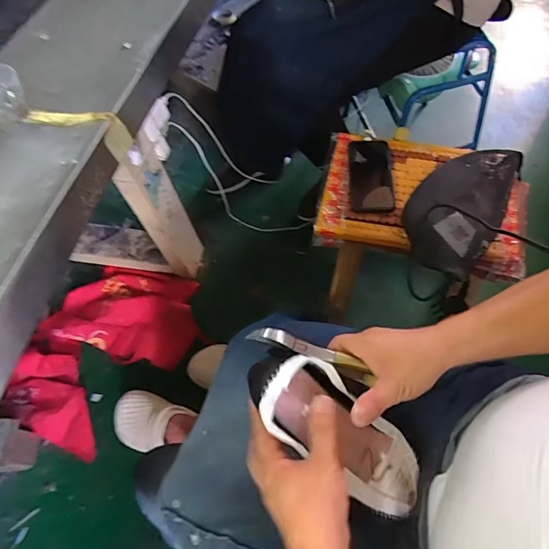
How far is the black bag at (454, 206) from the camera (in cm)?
73.6
